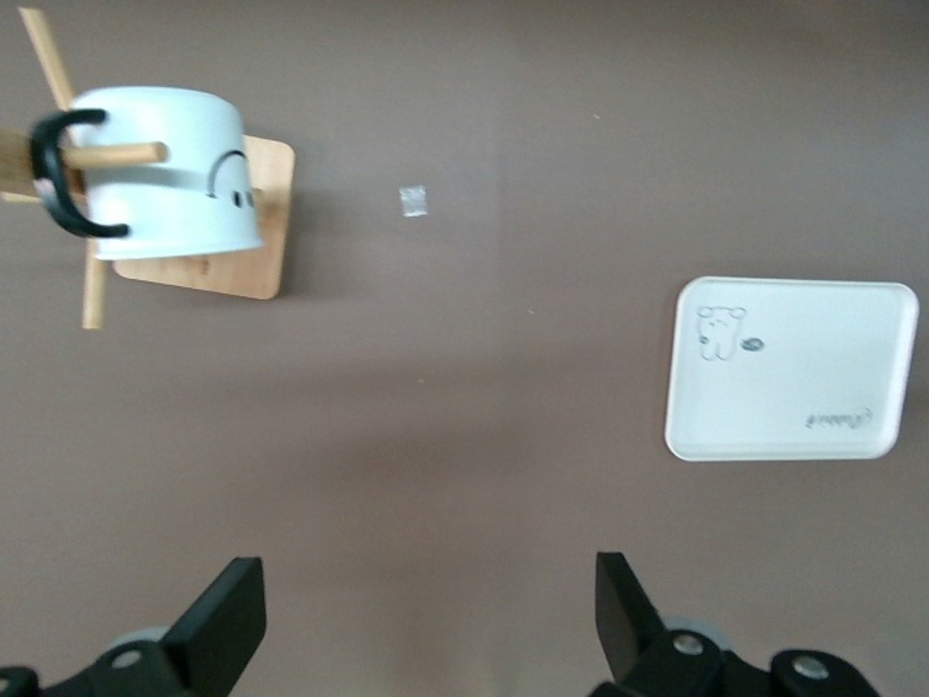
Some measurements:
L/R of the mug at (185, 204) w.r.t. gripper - left
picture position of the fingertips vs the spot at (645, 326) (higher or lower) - lower
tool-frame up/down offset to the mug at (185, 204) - up by 132 mm
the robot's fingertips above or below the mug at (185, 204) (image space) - below
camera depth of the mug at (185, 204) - 307 mm
